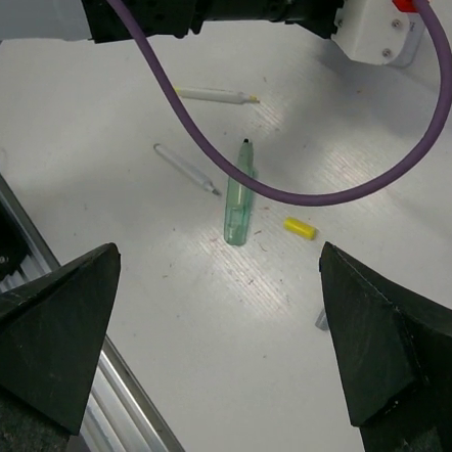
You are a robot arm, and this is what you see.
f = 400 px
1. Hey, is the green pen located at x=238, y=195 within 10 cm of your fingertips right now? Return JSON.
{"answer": false}
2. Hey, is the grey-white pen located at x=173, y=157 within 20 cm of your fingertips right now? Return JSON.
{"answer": false}
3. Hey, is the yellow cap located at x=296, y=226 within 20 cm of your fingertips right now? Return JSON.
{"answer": false}
